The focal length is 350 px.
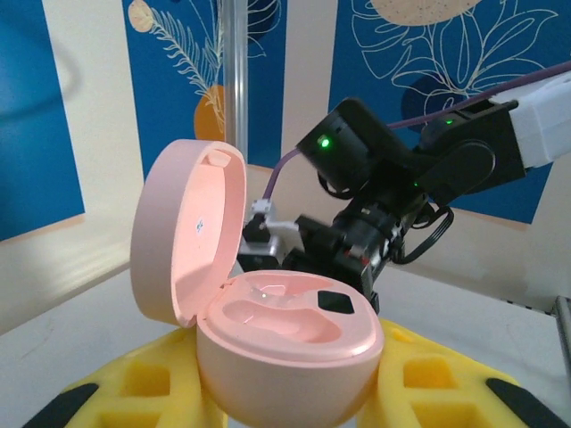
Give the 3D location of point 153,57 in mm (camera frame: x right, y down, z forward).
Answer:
(-241, -285, 635)

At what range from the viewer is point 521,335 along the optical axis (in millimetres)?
542

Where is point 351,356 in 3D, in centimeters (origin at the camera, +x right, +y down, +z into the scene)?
(1.3, 2.9, 7.1)

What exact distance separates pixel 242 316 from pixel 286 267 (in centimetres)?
19.0

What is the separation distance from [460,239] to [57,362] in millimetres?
708

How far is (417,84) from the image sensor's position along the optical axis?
65.0cm

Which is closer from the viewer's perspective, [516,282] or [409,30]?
[409,30]

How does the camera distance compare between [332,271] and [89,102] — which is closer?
[332,271]

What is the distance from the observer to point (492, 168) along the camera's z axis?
0.255 metres

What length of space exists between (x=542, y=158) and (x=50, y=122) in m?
0.598

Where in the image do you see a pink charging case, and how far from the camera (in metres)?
[285,343], 0.071 metres

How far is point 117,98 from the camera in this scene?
59.2 centimetres

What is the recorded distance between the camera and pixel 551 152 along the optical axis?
25.6 cm

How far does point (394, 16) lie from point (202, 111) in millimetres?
431

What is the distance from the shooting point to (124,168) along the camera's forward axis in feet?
2.082

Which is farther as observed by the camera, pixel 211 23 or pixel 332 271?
pixel 211 23

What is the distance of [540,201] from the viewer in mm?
610

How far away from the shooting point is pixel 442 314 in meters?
0.581
